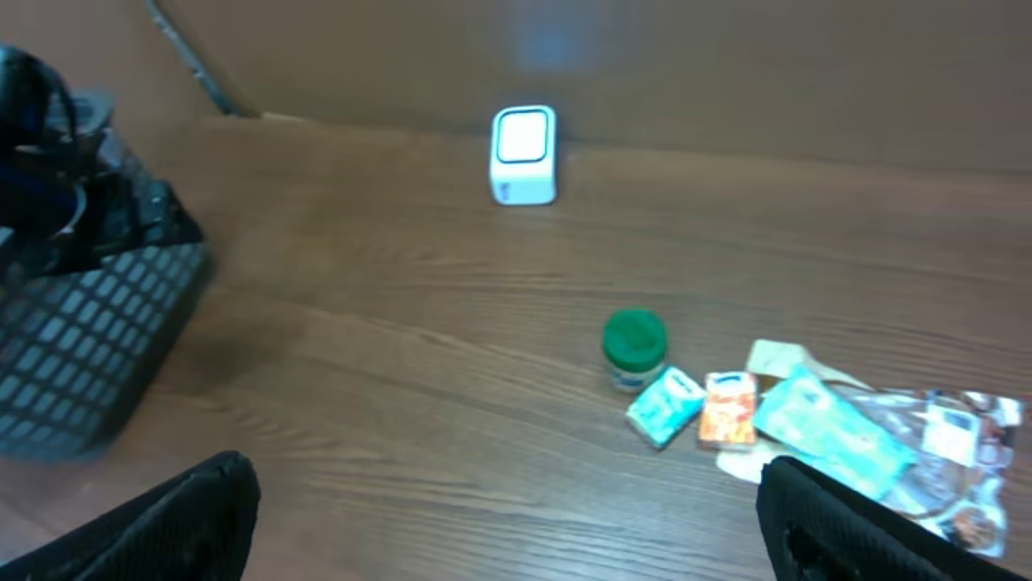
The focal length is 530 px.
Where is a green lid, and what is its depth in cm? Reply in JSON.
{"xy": [636, 331], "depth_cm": 53.4}
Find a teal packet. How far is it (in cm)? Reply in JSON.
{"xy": [808, 418], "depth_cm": 48.7}
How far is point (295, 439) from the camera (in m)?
0.64
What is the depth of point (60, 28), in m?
0.86
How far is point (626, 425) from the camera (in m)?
0.57
